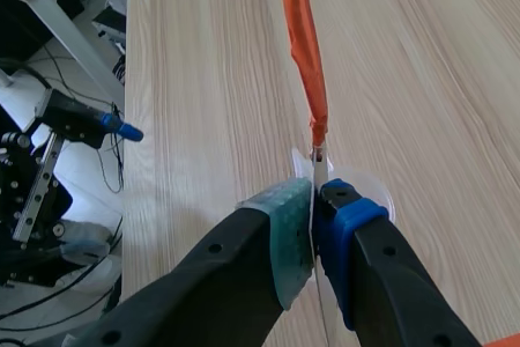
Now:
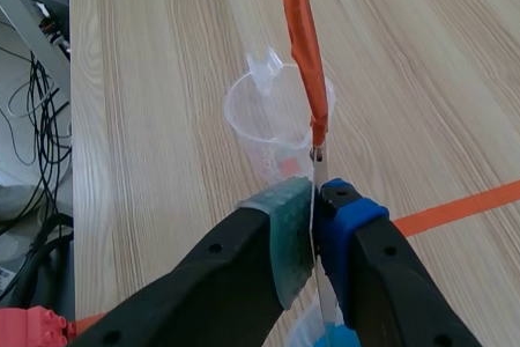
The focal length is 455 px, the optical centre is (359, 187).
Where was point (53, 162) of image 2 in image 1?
hidden
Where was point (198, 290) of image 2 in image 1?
on the gripper
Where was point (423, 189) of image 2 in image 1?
[506, 305]
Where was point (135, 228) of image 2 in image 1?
hidden
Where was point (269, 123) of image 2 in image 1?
hidden
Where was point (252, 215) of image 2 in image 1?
on the gripper
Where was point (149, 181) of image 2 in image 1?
hidden
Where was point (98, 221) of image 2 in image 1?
hidden
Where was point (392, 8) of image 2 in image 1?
[465, 55]
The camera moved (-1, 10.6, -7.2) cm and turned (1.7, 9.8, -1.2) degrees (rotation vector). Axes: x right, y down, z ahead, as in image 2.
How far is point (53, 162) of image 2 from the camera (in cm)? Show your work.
Same point in image 1: hidden, so can't triangulate
Depth by eye ≈ 125.9 cm
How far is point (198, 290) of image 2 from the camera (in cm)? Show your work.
Same point in image 1: it moves with the camera, so can't triangulate
Depth by eye ≈ 7.7 cm
